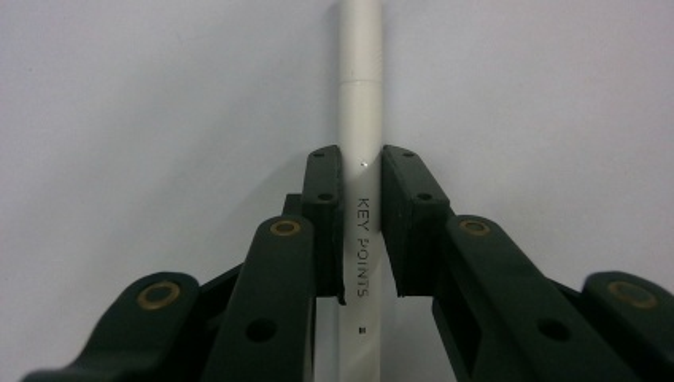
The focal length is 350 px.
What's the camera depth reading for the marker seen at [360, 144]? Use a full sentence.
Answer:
The z-distance from the camera to the marker seen at [360, 144] is 9.2 centimetres.
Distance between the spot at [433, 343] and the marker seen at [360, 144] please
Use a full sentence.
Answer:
A straight line from the spot at [433, 343] to the marker seen at [360, 144] would be 6.7 centimetres long.
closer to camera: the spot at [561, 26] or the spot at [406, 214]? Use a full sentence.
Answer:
From the camera's viewpoint, the closer of the spot at [561, 26] and the spot at [406, 214] is the spot at [406, 214].
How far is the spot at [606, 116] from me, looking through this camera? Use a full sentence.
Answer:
The photo places the spot at [606, 116] at a depth of 10.5 centimetres.
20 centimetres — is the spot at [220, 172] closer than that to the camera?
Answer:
yes
